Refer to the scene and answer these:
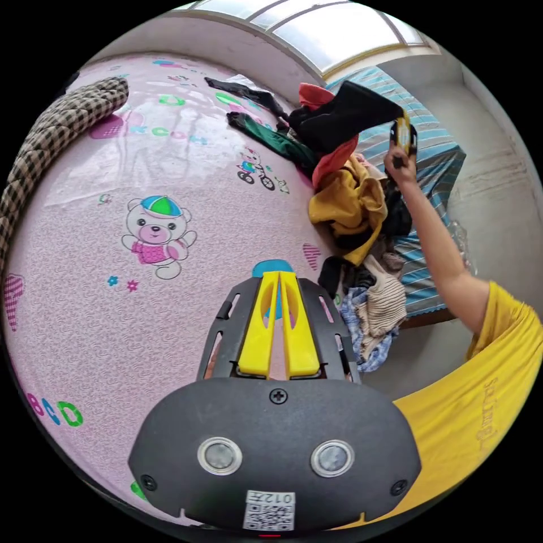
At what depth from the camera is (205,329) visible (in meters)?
0.198

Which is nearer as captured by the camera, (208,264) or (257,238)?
(208,264)

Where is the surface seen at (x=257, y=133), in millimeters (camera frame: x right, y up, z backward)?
(-54, 451, -382)

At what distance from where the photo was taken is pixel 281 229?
0.358 metres

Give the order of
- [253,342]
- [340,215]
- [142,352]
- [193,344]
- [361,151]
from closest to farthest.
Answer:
[253,342]
[142,352]
[193,344]
[340,215]
[361,151]

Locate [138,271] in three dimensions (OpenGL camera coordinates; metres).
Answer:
(-0.168, 0.005, -0.155)

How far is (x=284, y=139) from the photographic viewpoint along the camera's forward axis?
452 mm

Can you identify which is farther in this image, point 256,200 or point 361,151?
point 361,151

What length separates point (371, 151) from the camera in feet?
2.253

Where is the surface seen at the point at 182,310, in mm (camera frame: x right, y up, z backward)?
(-119, -45, -184)

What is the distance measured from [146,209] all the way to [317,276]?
39.6cm

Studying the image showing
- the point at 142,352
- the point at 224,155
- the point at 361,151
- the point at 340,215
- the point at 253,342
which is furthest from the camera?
the point at 361,151

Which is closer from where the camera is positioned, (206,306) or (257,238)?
(206,306)

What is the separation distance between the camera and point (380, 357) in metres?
0.437

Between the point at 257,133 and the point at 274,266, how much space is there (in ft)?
1.449

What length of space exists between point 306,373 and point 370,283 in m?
0.546

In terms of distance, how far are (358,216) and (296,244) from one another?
225 millimetres

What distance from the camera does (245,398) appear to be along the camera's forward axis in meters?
0.045

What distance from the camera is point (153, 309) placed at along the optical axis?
0.159m

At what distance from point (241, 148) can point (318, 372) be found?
0.481 meters

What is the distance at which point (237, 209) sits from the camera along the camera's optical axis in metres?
0.286

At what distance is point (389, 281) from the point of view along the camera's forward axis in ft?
1.669
